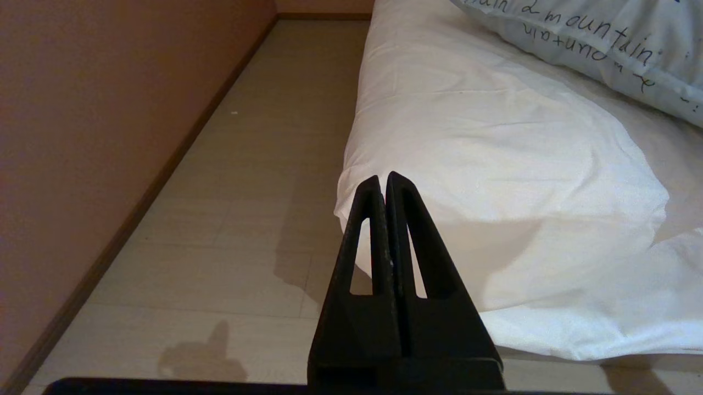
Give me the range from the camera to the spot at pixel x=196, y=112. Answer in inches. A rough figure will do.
54 inches

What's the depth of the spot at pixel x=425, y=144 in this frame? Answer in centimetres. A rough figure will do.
43 centimetres

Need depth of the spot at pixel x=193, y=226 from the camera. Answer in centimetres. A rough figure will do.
108 centimetres

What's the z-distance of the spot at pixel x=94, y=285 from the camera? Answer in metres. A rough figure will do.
0.94 metres

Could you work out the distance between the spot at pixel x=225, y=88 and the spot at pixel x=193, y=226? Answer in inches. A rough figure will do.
31 inches

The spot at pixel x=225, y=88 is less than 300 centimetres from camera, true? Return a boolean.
True

